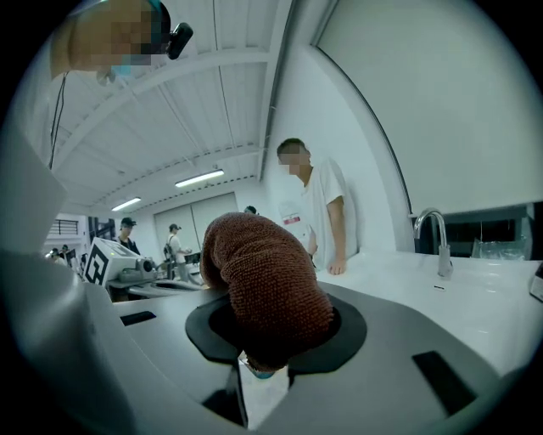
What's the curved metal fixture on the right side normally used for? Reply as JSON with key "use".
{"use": "dispensing water"}
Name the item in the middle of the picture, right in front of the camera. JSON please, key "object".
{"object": "rolled or folded brown towel"}
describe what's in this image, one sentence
A fisheye gripper view shows a brown towel held up close, with a white counter and tap on the right, a person in a white T-shirt leaning on the counter, and other people and equipment further back in a white room.
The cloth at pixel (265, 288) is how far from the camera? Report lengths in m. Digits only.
0.060
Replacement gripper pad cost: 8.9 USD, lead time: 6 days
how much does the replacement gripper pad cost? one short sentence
The replacement gripper pad costs 8.9 USD.
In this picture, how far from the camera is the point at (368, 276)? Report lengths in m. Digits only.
0.473
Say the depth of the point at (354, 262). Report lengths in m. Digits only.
0.640
